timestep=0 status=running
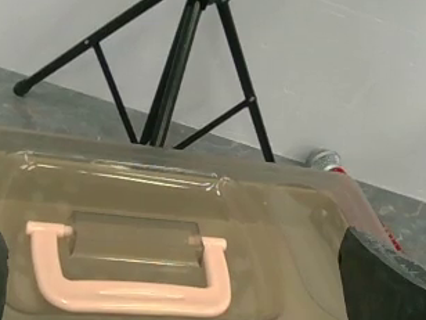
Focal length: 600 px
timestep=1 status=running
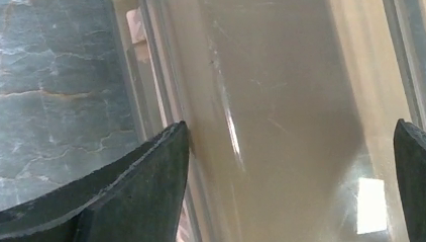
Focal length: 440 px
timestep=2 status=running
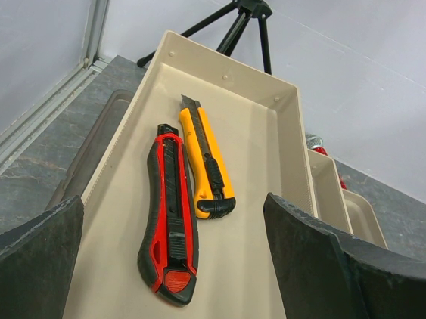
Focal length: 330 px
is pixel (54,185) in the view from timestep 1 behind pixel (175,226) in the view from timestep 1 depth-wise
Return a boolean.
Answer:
true
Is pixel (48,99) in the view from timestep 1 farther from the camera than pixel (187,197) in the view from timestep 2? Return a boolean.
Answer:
true
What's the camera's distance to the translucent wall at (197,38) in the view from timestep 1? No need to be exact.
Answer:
155 mm
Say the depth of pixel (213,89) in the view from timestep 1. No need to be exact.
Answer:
154 mm
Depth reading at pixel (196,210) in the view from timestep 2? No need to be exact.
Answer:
248 mm
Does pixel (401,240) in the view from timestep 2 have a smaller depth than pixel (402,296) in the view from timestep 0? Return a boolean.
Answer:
false
